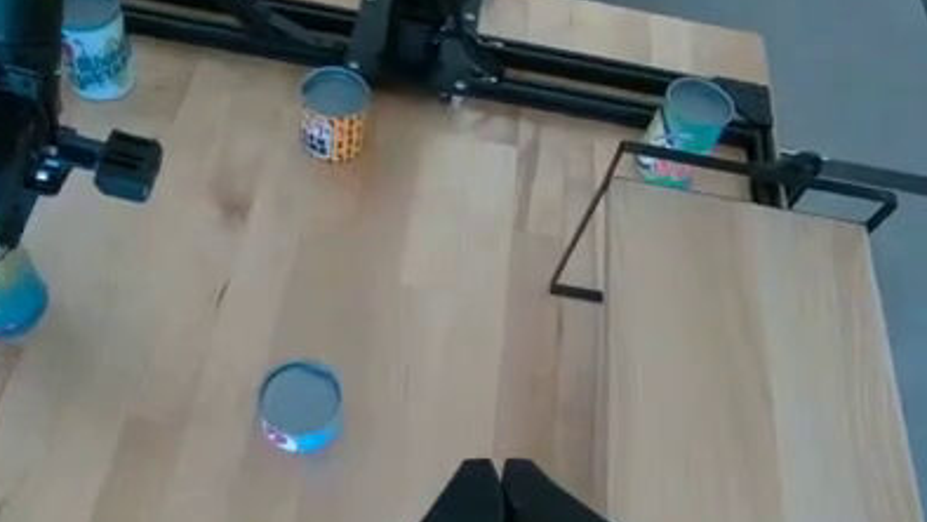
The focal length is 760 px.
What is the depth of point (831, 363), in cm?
50.1
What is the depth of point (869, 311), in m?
0.524
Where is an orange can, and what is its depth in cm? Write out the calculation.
Position in the image: (337, 92)
Edges: (336, 67), (336, 161)
Size in pixels = 161 - 67 = 94 px
True size ≈ 8.4 cm
Depth = focal length × true size / size in pixels = 760 × 8.4 / 94 = 67.9 cm
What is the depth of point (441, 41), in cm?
75.2
